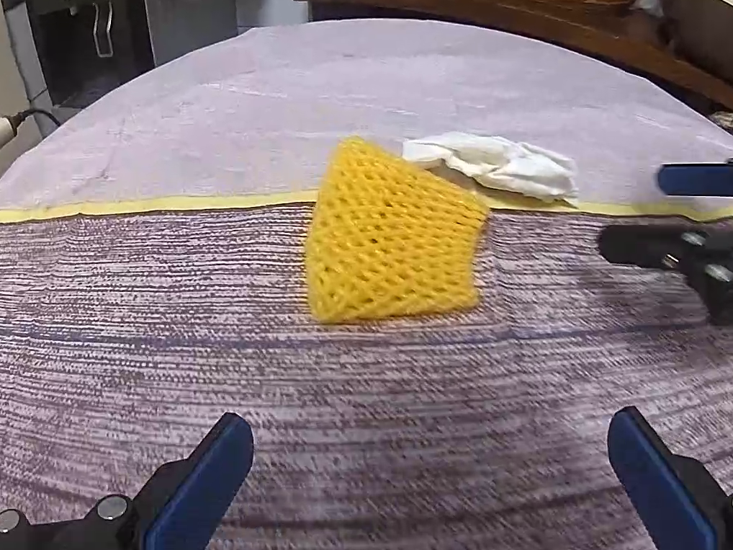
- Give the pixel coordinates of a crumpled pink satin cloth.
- I can't tell, because I don't see any crumpled pink satin cloth.
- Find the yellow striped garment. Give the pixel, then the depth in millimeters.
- I can't see the yellow striped garment here.
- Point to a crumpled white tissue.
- (502, 163)
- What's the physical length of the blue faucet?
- I don't see a blue faucet.
